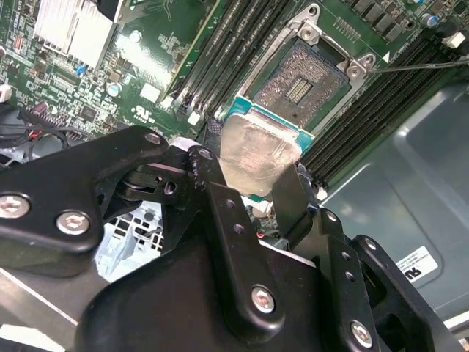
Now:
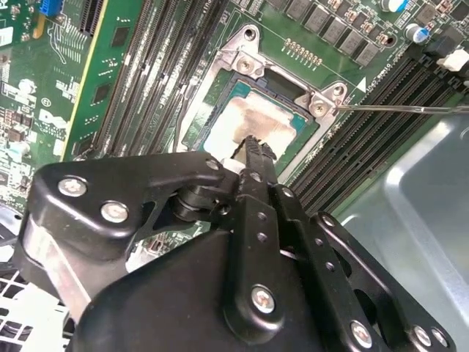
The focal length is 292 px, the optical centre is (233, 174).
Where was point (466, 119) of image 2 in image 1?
[458, 88]
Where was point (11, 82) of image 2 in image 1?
[124, 32]
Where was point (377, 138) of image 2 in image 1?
[392, 100]
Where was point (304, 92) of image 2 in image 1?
[344, 59]
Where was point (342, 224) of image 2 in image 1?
[358, 171]
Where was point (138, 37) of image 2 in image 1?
[232, 6]
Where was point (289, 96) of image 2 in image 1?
[333, 61]
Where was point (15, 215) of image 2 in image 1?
hidden
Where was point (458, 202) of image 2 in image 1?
[450, 143]
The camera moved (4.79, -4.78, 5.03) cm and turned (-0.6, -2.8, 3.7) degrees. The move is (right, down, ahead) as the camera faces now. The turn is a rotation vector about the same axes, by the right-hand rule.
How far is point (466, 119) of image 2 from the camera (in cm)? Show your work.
Match in image 1: (458, 88)
Lens distortion: small
With the camera's turn undone = (458, 88) rotated by (0.6, 2.8, -3.7) degrees = (476, 66)
Parallax in y = 66 - 119 = -53 px
Pixels from centre = 66 - 174 = -108 px
Depth = (focal length * move down - pixels from centre * move ahead) / parallax = (292 * (-4.78) - (-108) * 5.03) / (-53) = (-1395.76 - (-543.24)) / (-53) = -852.52 / (-53) = 16.1 cm
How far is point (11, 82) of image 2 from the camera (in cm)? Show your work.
Match in image 1: (124, 32)
Lens distortion: small
With the camera's turn undone = (124, 32) rotated by (0.6, 2.8, -3.7) degrees = (131, 38)
Parallax in x = 131 - 11 = 120 px
Pixels from centre = 131 - 233 = -102 px
Depth = (focal length * move right - pixels from centre * move ahead) / parallax = (292 * 4.79 - (-102) * 5.03) / 120 = (1398.68 - (-513.06)) / 120 = 1911.74 / 120 = 15.9 cm
